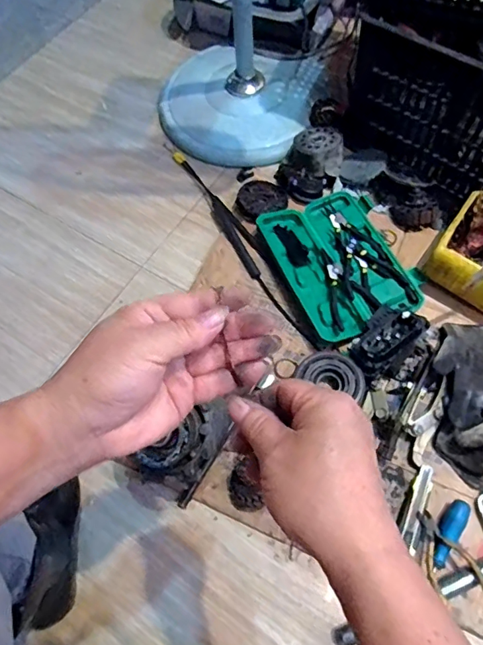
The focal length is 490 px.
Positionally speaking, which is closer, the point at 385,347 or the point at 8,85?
the point at 385,347

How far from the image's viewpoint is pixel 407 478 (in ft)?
2.424

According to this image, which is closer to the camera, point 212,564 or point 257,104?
point 212,564

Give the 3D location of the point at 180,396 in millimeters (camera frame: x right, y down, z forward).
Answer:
(-40, 49, 321)

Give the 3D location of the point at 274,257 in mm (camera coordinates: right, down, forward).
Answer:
(64, -124, 926)

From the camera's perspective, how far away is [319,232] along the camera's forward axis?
94.5cm

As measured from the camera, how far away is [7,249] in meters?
0.990

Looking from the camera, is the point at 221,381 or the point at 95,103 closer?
the point at 221,381

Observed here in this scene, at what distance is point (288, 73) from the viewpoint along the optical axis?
3.816ft

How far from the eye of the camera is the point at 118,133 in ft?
3.845

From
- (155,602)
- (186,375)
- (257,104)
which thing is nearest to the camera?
(186,375)

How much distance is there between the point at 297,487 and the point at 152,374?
0.102 m

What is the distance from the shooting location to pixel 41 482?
281 millimetres

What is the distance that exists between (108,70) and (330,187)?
2.226 feet

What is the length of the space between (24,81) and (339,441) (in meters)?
1.342

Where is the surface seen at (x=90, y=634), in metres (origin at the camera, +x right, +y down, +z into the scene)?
(-0.211, 0.437, 0.683)

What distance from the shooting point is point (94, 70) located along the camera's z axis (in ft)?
4.080

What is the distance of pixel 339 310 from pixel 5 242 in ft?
2.250

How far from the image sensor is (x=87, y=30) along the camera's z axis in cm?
133.6

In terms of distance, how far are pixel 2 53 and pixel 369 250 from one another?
1179 millimetres

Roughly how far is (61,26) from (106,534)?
1391mm

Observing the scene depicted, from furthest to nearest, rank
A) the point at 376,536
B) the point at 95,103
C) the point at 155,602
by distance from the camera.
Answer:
the point at 95,103, the point at 155,602, the point at 376,536

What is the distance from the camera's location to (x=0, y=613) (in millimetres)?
411
